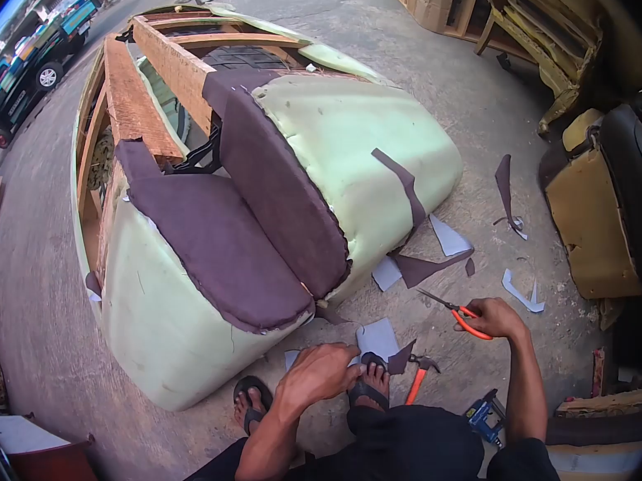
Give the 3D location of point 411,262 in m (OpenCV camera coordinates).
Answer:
(0.240, 0.058, 0.647)

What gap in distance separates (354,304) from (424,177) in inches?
14.00

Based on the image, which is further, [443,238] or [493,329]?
[443,238]

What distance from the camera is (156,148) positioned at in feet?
1.136

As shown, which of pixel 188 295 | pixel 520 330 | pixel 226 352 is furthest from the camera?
pixel 520 330

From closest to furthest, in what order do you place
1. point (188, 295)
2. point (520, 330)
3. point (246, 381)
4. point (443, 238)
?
point (188, 295)
point (520, 330)
point (246, 381)
point (443, 238)

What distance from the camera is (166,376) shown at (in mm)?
351

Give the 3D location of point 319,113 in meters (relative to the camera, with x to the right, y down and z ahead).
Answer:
(-0.001, -0.181, 0.329)

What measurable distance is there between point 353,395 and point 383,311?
223 mm

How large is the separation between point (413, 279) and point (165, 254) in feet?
1.890

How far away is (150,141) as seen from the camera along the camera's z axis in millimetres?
343

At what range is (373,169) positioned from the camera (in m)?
0.330

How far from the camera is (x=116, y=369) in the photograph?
57.0 centimetres

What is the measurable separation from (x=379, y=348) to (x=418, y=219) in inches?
14.10

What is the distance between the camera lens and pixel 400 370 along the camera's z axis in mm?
565

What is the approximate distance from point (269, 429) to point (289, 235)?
27.9cm

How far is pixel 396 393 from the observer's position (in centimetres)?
55.3

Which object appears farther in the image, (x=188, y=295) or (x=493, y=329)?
(x=493, y=329)

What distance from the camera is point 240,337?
26.7cm

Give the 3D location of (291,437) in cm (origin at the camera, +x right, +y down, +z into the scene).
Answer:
(-4.0, 28.0, 28.0)

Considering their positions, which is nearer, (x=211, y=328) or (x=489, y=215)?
(x=211, y=328)

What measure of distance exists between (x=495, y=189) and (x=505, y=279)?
296mm

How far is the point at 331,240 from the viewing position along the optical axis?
0.288 m
